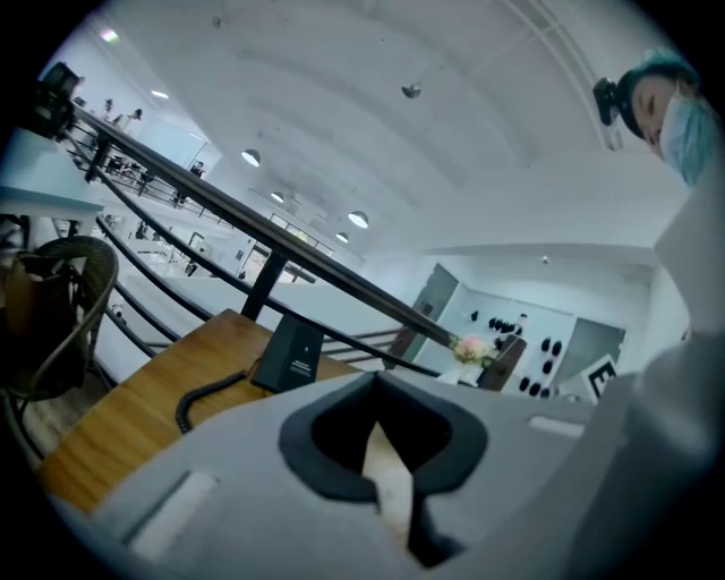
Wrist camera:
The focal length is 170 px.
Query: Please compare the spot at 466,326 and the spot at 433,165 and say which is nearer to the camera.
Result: the spot at 433,165
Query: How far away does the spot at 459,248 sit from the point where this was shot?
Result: 304cm
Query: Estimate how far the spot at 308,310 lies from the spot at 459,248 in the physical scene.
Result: 291cm
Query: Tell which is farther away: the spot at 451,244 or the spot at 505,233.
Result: the spot at 451,244
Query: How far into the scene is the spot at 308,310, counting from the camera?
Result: 228cm
